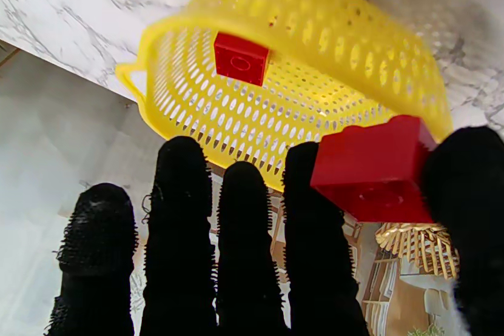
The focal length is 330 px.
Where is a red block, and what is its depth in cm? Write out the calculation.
Location: (372, 167)
Endpoints: (314, 167), (420, 169)
Apparent span = √((420 − 314)² + (169 − 167)²) = 106 px
Real span ≈ 2.8 cm
Depth = focal length × real span ÷ apparent span = 330 × 2.8 ÷ 106 = 8.7 cm
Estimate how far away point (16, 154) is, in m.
0.531
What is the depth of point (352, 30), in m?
0.133
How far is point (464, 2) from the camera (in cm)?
14.8
